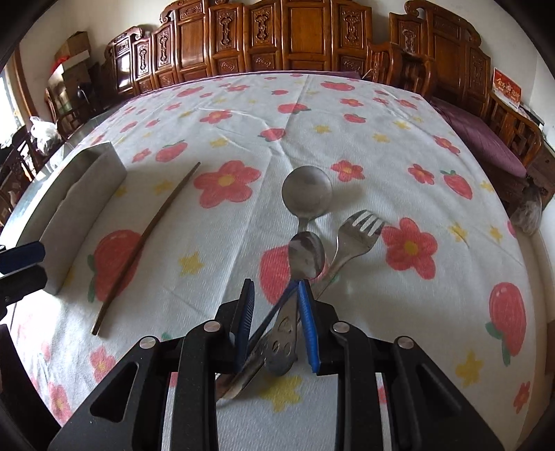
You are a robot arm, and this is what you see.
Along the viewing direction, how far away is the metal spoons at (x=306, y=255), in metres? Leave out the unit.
0.139
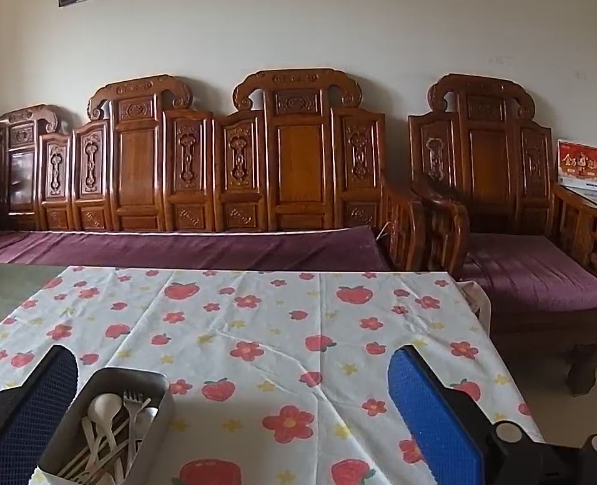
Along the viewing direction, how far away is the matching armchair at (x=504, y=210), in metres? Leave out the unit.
1.465
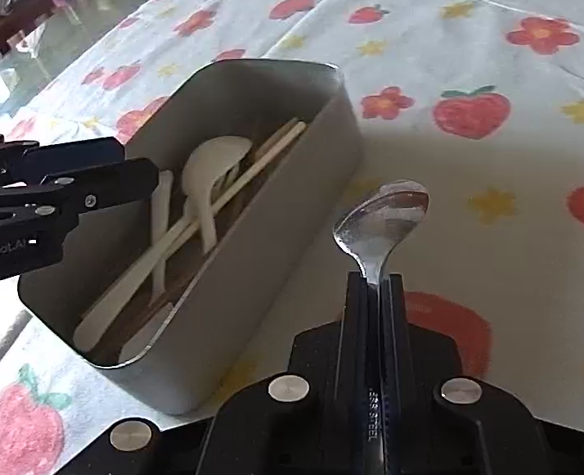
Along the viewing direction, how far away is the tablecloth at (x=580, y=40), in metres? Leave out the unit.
0.303
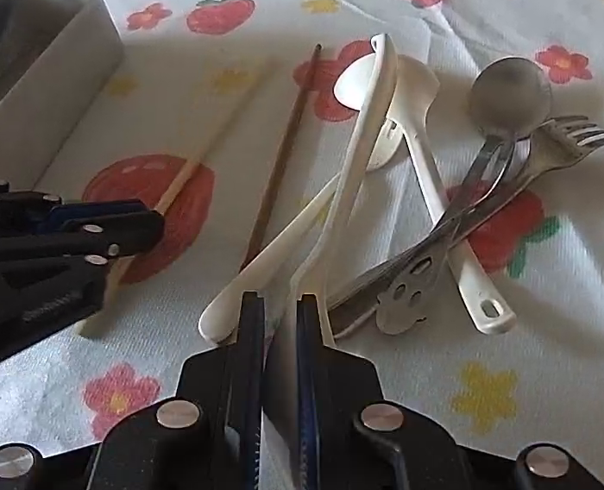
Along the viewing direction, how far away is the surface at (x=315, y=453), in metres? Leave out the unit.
0.080
